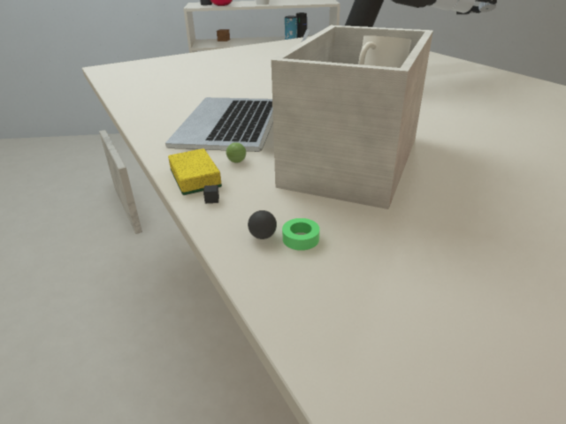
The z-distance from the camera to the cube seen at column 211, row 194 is 0.698 metres.
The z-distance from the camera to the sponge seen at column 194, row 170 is 0.741 metres.
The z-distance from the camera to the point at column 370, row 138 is 0.631 metres.
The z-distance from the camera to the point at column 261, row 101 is 1.108 metres.
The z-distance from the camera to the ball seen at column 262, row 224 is 0.594 metres.
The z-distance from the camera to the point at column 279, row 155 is 0.709 metres.
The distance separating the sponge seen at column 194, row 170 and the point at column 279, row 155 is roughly 0.156 metres.
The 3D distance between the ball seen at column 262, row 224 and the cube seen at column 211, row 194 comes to 0.144 metres.
